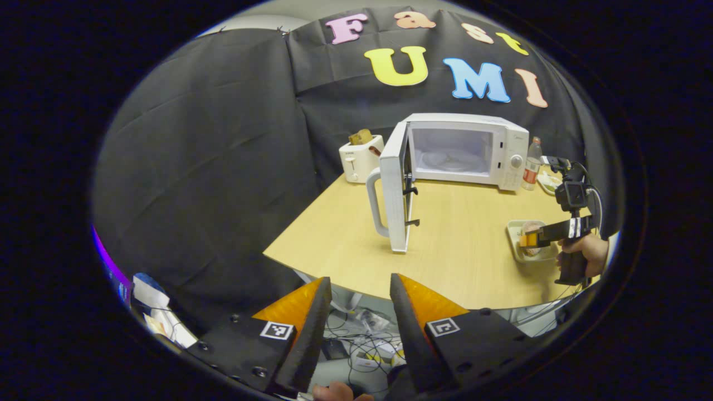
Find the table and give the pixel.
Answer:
<457, 262>
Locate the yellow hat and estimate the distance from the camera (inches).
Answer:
no yellow hat in view
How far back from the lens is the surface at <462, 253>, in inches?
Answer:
14.0 in
